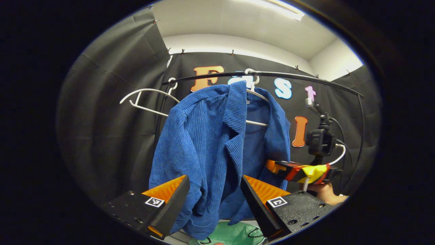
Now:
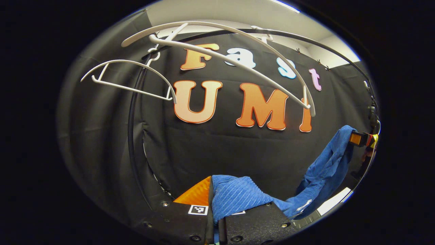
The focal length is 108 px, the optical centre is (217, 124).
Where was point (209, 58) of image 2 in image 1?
[215, 81]
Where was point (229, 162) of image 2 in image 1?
hidden
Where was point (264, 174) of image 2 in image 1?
hidden
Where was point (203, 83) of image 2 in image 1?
hidden
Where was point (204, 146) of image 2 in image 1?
hidden
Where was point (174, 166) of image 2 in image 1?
hidden
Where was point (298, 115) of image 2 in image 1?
[291, 132]
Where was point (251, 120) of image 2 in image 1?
hidden
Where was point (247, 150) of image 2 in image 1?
hidden
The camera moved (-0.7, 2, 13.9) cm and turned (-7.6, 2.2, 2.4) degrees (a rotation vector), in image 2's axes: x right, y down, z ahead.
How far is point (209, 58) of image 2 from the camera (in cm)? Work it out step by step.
In image 1: (215, 81)
Lens distortion: too large to triangulate
Depth by eye ≈ 61.7 cm
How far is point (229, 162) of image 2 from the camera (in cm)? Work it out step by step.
In image 1: hidden, so can't triangulate
Depth by eye ≈ 67.6 cm
